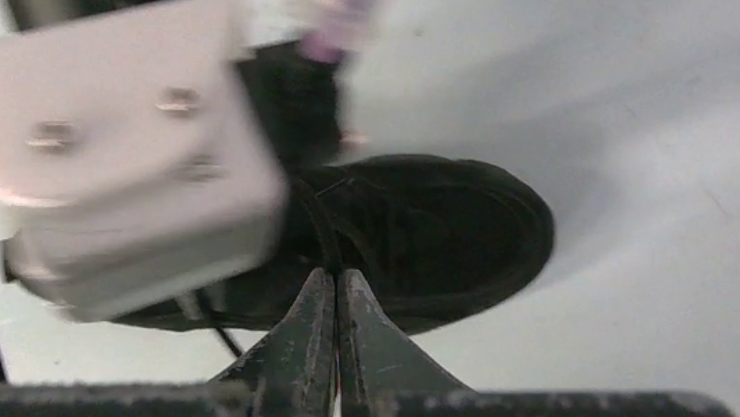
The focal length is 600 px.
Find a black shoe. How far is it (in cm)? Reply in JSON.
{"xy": [433, 223], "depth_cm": 29.5}
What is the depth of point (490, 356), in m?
0.362
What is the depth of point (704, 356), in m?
0.352
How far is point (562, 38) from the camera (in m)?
0.360
